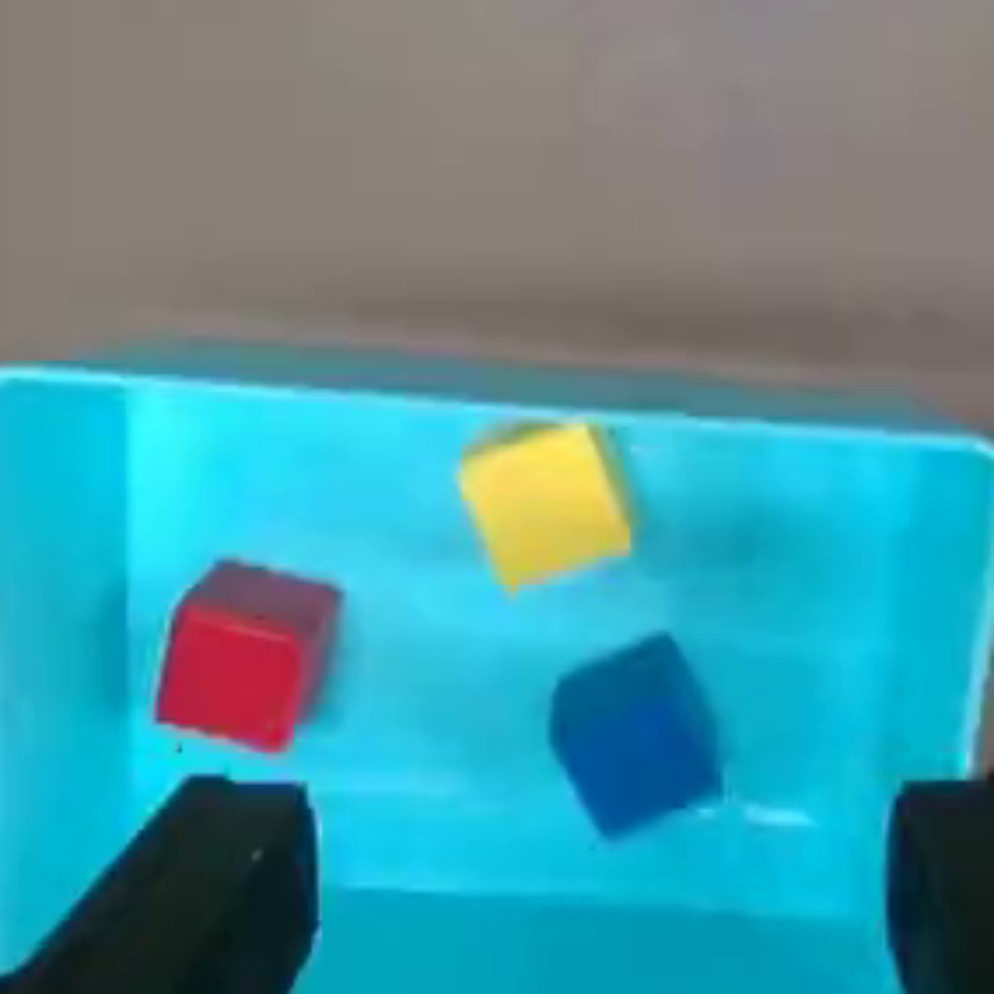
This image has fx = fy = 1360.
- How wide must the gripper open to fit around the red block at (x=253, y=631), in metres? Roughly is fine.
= 0.05
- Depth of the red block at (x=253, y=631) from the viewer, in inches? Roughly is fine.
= 19
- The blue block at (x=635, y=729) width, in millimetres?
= 54
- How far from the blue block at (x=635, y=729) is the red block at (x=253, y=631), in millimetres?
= 139
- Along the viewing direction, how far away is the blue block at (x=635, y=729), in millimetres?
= 483
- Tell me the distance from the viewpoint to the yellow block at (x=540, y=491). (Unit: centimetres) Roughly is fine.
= 46
